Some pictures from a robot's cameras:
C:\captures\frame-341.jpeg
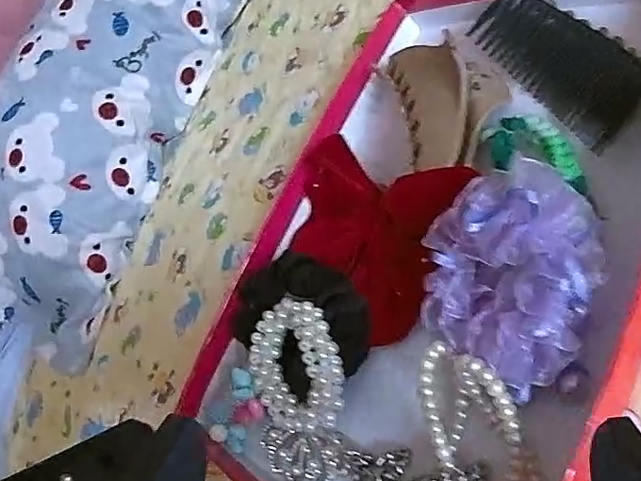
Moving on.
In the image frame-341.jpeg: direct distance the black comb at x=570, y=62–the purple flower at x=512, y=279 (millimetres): 128
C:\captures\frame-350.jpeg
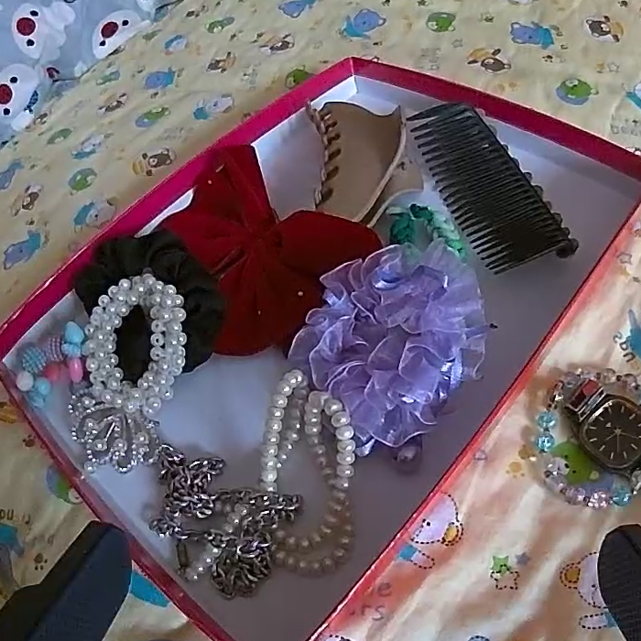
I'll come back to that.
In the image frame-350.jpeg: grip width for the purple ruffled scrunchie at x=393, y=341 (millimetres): 68
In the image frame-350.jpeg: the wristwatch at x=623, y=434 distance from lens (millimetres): 209
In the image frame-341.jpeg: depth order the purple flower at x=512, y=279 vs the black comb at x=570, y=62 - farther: black comb
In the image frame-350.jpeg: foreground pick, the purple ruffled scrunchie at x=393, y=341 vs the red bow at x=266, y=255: purple ruffled scrunchie
